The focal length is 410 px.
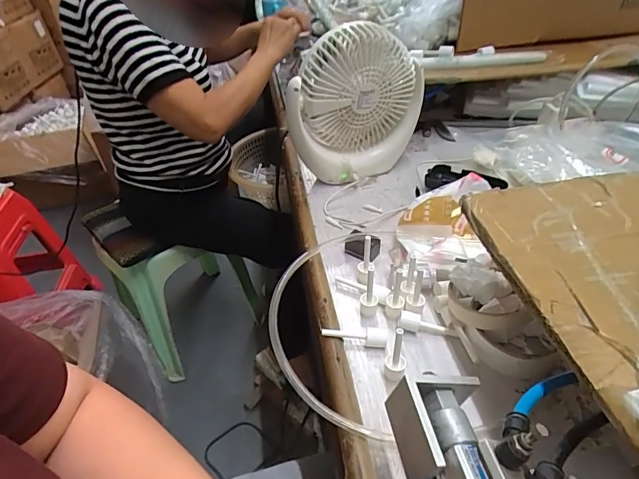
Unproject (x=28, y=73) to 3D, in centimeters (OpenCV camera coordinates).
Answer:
(-157.2, -89.5, 223.1)

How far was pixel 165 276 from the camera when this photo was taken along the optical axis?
99.7 centimetres

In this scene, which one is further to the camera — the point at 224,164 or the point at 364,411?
the point at 224,164

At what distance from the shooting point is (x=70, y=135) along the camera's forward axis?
1.729 meters

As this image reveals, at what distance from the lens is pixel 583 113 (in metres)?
0.736

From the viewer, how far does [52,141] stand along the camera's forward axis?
1696 millimetres

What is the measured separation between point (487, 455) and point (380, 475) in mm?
109

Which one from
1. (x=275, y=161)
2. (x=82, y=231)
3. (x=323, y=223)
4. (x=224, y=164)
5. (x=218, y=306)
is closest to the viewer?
(x=323, y=223)

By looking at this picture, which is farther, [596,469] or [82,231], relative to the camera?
[82,231]

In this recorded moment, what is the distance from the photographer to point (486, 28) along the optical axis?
71.9 cm

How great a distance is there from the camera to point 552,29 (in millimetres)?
785

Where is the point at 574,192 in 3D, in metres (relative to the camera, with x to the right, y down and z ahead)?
(0.231, -0.042, 0.375)

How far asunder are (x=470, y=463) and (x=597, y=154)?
488 mm

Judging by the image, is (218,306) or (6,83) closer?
(218,306)

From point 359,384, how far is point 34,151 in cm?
183.5

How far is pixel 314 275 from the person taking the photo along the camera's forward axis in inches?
18.78

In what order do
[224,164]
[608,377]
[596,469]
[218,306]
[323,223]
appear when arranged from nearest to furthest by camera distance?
[608,377]
[596,469]
[323,223]
[224,164]
[218,306]

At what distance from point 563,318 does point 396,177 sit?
0.415 m

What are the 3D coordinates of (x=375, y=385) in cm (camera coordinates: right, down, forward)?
(5.2, 13.3, 37.8)

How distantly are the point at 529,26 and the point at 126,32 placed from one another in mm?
699

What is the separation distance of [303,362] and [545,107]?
78.0 centimetres

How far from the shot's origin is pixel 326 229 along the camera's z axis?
566 mm

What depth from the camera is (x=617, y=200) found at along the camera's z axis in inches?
14.06
